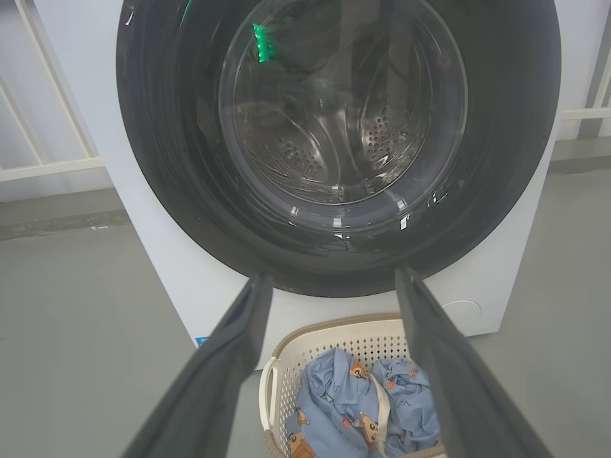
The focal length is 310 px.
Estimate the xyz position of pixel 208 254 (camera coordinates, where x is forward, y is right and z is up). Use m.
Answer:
(0.461, -0.135, -0.036)

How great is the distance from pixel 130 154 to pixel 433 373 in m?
0.414

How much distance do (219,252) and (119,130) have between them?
18.1 centimetres

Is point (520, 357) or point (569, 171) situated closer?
point (520, 357)

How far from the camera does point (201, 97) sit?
1.141 feet

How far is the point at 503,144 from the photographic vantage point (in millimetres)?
346

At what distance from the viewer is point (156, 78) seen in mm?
321

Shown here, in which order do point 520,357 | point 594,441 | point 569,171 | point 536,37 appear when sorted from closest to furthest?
1. point 536,37
2. point 594,441
3. point 520,357
4. point 569,171

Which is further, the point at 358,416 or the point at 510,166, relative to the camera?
the point at 358,416

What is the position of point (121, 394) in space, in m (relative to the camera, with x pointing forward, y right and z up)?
(0.622, -0.341, -0.309)

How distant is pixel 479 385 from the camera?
6.1 centimetres

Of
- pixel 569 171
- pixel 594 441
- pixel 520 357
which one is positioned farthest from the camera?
pixel 569 171

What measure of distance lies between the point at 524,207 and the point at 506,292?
174 mm

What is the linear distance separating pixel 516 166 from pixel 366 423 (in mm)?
394

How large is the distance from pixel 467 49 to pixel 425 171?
15.7 centimetres

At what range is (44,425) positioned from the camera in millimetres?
589

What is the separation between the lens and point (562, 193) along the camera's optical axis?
1.033m

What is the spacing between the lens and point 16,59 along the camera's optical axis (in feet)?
3.110

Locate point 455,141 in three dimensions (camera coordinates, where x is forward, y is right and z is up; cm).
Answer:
(38.3, 19.2, 11.2)

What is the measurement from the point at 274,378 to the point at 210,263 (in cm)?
19.2

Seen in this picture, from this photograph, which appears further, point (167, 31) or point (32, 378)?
point (32, 378)

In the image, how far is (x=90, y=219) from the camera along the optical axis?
3.798 feet

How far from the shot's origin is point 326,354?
53.8 cm
